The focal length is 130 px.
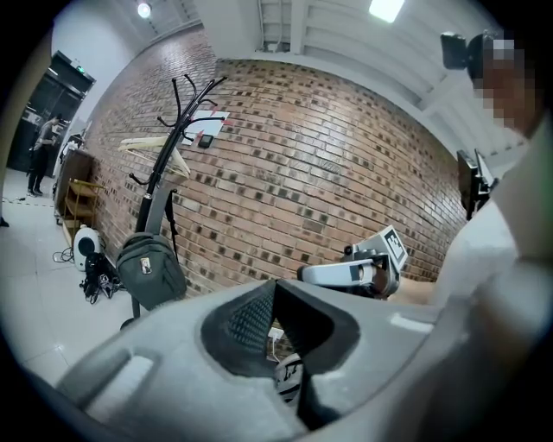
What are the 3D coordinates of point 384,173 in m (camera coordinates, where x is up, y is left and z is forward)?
(0.314, -0.717, 0.701)

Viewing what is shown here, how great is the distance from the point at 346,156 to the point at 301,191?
0.372m

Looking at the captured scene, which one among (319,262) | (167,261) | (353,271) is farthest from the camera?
(319,262)

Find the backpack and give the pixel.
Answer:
[150, 267]

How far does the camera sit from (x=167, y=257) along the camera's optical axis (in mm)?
473

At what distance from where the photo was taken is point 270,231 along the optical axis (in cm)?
70.0

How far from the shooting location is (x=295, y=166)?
0.709 metres

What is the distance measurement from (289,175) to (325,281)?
25.60 inches

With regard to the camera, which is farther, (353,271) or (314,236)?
(314,236)

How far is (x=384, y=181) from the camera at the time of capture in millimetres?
699

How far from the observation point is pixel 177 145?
0.730 meters

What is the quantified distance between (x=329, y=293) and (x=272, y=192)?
659mm

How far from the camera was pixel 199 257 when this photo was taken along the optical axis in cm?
70.4

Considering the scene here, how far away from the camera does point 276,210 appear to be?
0.703m

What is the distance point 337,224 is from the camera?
27.38 inches

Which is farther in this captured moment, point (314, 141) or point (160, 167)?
point (314, 141)

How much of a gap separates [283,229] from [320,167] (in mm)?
417

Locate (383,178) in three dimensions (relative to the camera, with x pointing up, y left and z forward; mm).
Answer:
(275, -702, 700)
